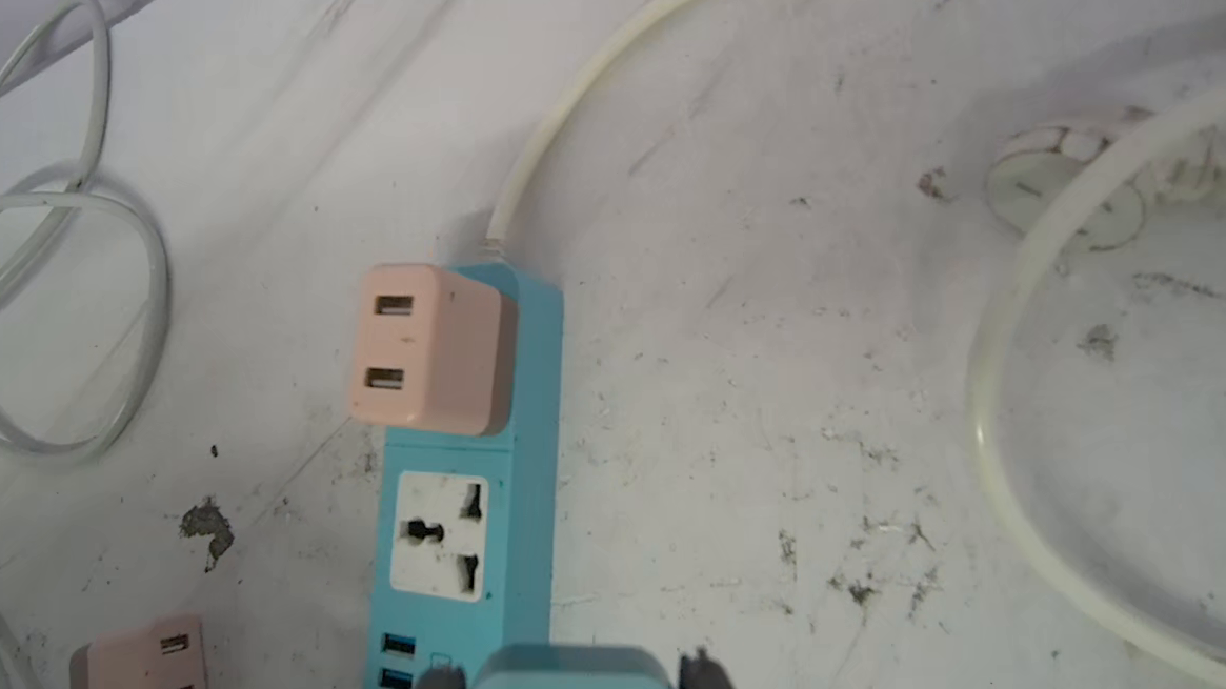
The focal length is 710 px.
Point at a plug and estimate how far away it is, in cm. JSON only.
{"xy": [439, 326], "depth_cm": 18.5}
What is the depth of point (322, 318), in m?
0.300
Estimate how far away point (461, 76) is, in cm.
29.2
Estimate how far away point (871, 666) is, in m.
0.191
